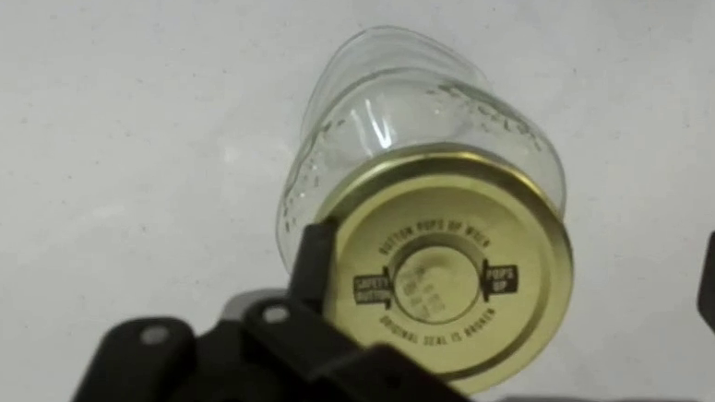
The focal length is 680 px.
i need the depth for pixel 15,392
A rough figure will do. Tell me briefly. -> The image puts pixel 15,392 at a depth of 0.39 meters.
Report the depth value at pixel 536,344. A rough figure will do. Tell me briefly. -> Pixel 536,344 is at a depth of 0.16 meters.
What's the depth to pixel 128,383? A rough figure will do. Use a full sentence. -> The estimated depth of pixel 128,383 from the camera is 0.10 meters.
depth check: pixel 108,271 beyond pixel 380,197? -> yep
